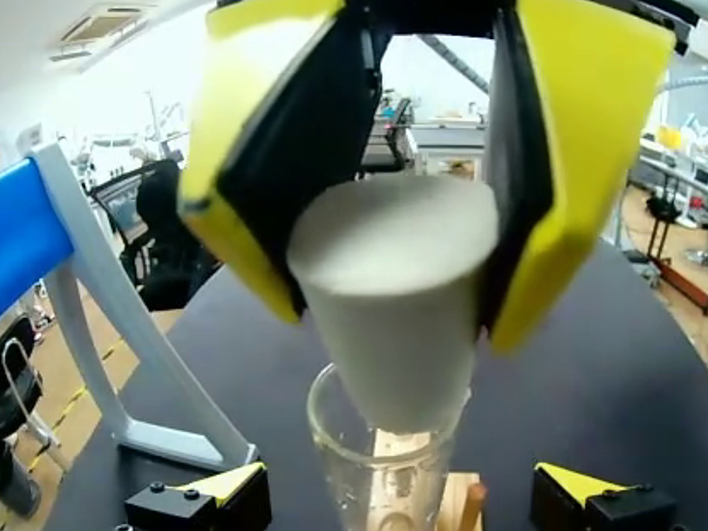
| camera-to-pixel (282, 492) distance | 23.3 centimeters |
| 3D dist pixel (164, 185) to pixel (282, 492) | 104.9 centimeters |
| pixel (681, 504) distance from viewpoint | 14.6 centimeters |
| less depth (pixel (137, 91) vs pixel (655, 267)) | pixel (655, 267) |
